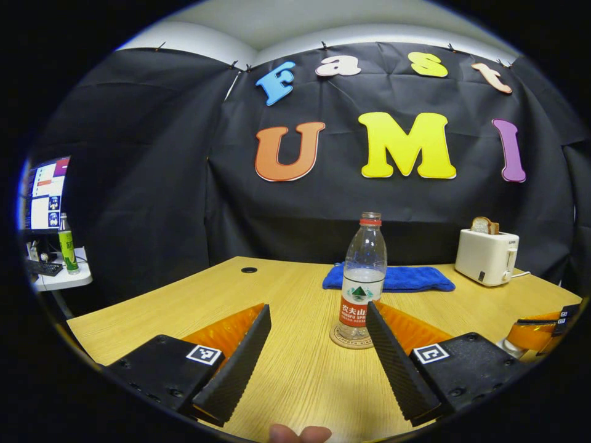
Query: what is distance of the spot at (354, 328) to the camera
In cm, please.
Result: 22.1cm
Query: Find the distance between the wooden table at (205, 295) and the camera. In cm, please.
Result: 38.5cm
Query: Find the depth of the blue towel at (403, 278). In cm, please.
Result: 41.5cm
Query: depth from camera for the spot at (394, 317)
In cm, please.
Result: 10.5cm
